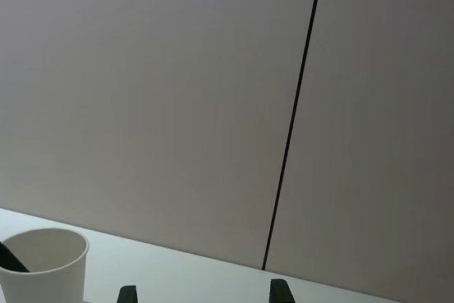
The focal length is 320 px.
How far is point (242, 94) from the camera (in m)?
0.43
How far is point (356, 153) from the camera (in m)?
0.41
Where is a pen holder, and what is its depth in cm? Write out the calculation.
Location: (43, 297)
Edges: (2, 287), (82, 295)
Span in the image = √((82 - 2)² + (295 - 287)²) = 80 px
Real span ≈ 7.3 cm
Depth = focal length × real span / span in the image = 320 × 7.3 / 80 = 29.2 cm
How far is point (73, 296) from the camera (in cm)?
31.5
